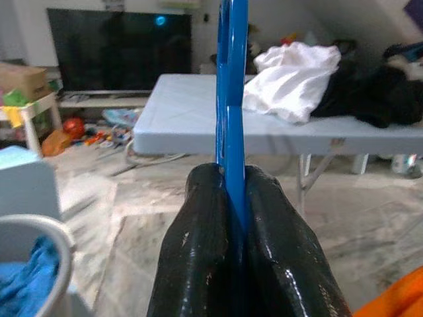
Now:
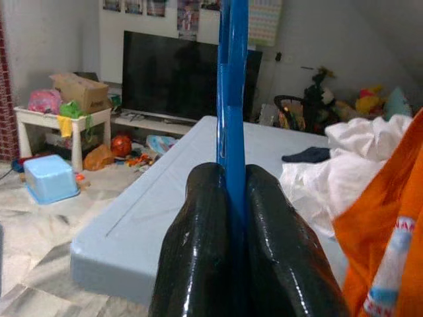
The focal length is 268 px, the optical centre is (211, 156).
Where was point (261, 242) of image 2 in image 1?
on the gripper
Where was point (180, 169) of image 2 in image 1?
[166, 102]
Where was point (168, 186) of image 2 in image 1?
[165, 109]
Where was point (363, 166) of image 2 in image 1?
[281, 71]
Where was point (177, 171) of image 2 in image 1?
[165, 103]
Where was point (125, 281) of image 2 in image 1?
[169, 141]
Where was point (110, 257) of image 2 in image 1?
[158, 132]
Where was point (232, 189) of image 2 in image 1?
on the gripper
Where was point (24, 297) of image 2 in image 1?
hidden
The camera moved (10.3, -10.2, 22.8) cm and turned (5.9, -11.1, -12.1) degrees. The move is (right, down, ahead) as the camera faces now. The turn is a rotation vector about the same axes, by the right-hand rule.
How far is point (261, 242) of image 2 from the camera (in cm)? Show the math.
Match in image 1: it moves with the camera, so can't triangulate
Depth ≈ 6.2 cm
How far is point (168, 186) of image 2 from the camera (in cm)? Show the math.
Match in image 1: (165, 109)
Lens distortion: small
Without the rotation = (165, 109) rotated by (-5.9, 11.1, 12.1) degrees = (225, 134)
Disparity in x = 225 - 168 = 57 px
Pixels from centre = 225 - 211 = 14 px
Depth = (focal length × move right - pixels from centre × move ahead) / disparity = (268 × 10.3 - 14 × 22.8) / 57 = (2760.4 - 319.2) / 57 = 2441.2 / 57 = 42.8 cm
